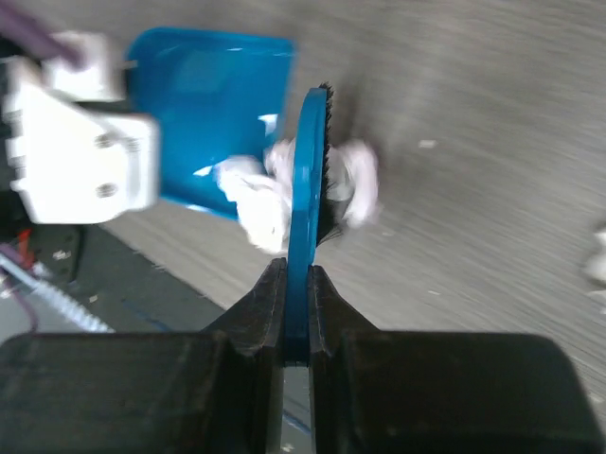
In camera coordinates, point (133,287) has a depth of 350 mm.
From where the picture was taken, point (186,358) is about 35 mm away.
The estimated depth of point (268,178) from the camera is 246 mm.
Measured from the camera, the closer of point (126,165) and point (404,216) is point (126,165).
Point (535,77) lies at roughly 194 mm from the camera.
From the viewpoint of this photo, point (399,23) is 212 mm away.
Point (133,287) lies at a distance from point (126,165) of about 238 mm.
